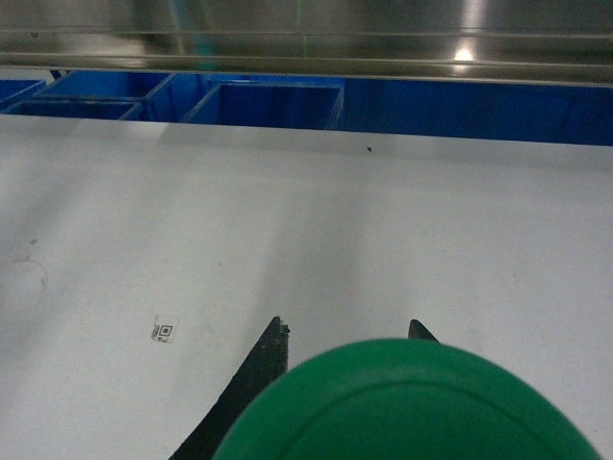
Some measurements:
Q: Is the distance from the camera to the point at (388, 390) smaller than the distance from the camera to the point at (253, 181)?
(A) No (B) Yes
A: B
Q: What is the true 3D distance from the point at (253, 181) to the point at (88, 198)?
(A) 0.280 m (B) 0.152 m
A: B
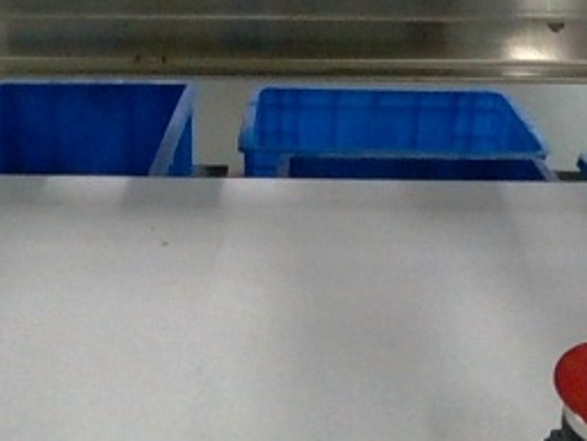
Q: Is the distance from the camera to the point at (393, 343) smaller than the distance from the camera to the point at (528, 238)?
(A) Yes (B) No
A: A
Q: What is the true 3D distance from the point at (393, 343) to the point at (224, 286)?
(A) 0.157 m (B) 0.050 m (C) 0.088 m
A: C
